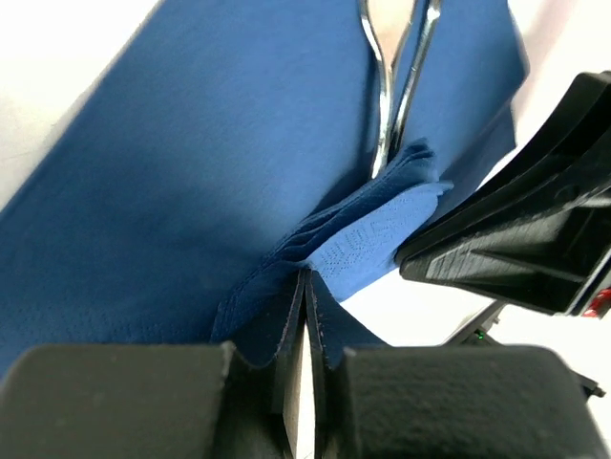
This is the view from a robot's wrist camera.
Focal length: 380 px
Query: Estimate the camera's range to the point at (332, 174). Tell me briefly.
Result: Roughly 12.8 centimeters from the viewpoint.
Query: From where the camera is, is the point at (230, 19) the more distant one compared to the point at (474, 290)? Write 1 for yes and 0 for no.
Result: 0
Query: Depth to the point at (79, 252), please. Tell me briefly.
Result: The point at (79, 252) sits about 8.2 centimeters away.
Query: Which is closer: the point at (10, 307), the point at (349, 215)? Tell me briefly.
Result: The point at (10, 307) is closer to the camera.
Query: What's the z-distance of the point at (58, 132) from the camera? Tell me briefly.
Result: Close to 6.8 centimeters.
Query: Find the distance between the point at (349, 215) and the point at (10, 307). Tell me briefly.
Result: About 10.3 centimeters, straight-line.
